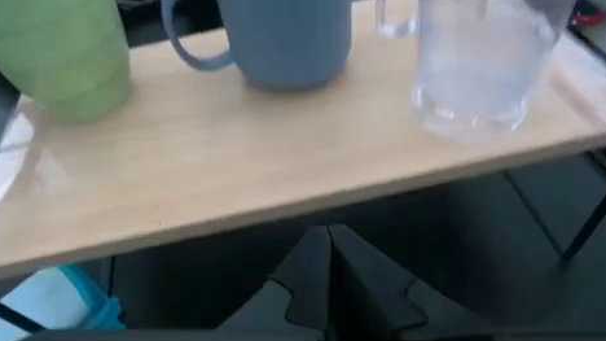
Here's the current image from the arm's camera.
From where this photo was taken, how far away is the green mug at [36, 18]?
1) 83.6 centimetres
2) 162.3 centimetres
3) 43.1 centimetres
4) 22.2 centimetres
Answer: 4)
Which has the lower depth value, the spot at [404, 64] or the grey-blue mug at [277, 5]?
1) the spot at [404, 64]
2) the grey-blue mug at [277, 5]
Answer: 2)
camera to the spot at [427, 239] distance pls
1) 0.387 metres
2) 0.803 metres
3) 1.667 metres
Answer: 1)
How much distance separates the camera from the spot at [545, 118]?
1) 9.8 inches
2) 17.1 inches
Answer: 1)
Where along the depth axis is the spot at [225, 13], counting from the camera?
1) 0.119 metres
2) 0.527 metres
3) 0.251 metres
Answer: 3)
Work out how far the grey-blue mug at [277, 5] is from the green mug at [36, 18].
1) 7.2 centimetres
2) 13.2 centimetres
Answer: 2)
